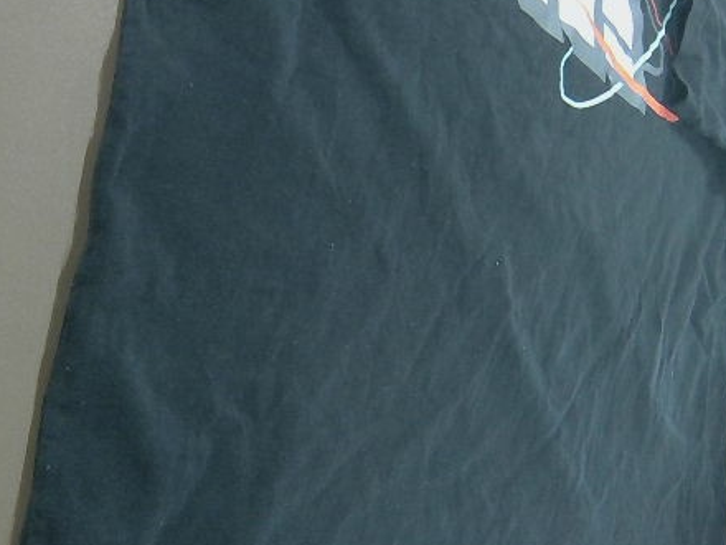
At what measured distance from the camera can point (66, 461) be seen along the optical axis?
0.25 metres

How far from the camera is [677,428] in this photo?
1.874ft

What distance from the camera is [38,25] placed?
9.92 inches

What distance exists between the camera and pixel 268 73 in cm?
31.3

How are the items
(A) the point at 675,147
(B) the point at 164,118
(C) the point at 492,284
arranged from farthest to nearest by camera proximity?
(A) the point at 675,147 → (C) the point at 492,284 → (B) the point at 164,118

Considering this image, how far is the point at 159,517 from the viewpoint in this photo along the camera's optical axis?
276mm

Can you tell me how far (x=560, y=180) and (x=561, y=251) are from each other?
0.04 m

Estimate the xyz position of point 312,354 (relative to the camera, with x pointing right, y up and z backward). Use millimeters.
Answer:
(-22, -36, -332)

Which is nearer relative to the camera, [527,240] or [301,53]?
[301,53]

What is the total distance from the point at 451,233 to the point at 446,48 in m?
0.09

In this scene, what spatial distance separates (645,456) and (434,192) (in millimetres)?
282

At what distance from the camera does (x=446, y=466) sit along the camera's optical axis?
39.3 centimetres

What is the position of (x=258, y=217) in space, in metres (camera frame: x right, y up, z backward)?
(-0.042, 0.022, -0.311)

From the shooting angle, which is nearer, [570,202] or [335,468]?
[335,468]

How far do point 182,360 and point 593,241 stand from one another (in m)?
0.29

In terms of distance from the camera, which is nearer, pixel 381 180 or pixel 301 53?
pixel 301 53

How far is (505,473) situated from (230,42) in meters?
0.27

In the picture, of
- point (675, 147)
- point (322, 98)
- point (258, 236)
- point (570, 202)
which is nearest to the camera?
point (258, 236)

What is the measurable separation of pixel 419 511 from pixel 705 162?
1.198ft

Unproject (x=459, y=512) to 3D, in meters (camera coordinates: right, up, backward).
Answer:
(0.051, -0.127, -0.401)

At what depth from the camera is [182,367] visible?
0.29m

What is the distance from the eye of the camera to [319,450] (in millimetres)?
334

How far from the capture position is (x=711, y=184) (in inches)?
23.49
